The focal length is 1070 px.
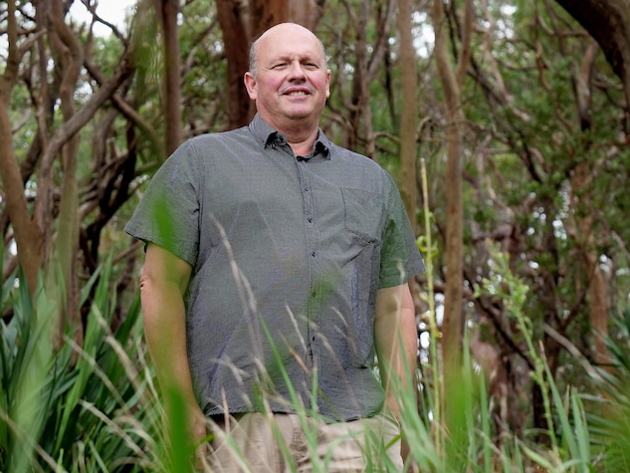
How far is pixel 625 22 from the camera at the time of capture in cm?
667

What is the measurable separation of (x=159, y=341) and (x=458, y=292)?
23.9ft

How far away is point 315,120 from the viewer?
3.04m

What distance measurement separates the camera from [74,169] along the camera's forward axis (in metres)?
8.77

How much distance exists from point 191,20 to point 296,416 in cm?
1337

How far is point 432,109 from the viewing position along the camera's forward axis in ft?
54.4

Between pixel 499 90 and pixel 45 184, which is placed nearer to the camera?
pixel 45 184

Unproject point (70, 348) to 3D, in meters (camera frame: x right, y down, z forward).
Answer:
(-1.12, 0.51, 4.90)

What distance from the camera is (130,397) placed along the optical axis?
16.9 feet

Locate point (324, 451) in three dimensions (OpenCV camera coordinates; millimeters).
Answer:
(26, 569, 2841)

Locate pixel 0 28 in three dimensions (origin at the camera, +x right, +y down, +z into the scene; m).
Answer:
(-3.85, -2.54, 13.05)

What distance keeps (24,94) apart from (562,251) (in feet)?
36.8

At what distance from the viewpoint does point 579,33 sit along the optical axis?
13.5 m

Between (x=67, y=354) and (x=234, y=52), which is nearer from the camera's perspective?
(x=67, y=354)

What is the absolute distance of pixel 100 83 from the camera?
10.5 m

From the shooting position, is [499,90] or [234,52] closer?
[234,52]

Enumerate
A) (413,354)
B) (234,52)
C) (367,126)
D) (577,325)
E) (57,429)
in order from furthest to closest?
(577,325) → (367,126) → (234,52) → (57,429) → (413,354)

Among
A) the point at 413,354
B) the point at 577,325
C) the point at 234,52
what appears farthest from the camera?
the point at 577,325

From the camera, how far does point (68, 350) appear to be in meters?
4.85

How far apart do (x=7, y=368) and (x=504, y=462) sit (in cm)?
336

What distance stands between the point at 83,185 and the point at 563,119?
6.24 meters

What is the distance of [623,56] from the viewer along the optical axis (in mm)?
6733

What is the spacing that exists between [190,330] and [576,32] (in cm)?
1182
